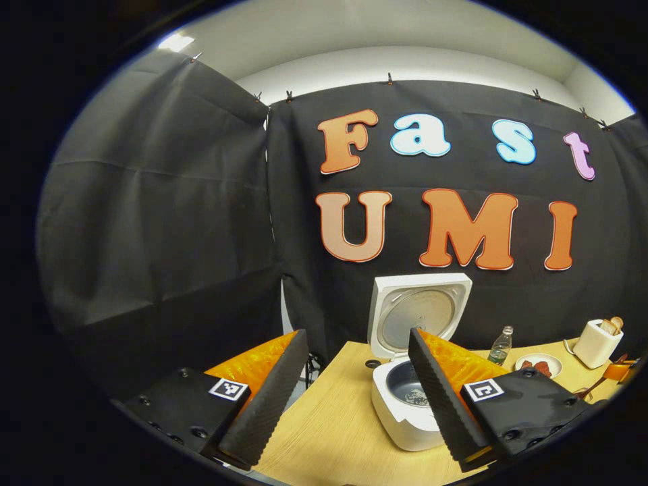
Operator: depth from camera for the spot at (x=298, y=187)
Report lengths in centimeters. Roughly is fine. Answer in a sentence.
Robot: The depth is 95 cm.
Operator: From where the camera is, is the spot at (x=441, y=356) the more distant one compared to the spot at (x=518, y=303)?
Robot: No.
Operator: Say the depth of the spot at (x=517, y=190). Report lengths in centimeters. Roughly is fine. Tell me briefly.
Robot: About 52 cm from the camera.
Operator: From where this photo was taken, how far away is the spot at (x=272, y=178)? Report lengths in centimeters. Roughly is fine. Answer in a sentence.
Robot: The camera is 96 cm from the spot at (x=272, y=178).
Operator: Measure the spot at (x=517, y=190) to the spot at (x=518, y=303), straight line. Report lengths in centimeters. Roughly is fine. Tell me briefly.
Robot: Looks like 50 cm.
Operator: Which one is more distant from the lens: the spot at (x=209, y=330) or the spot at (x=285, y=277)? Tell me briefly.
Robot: Farther: the spot at (x=285, y=277)
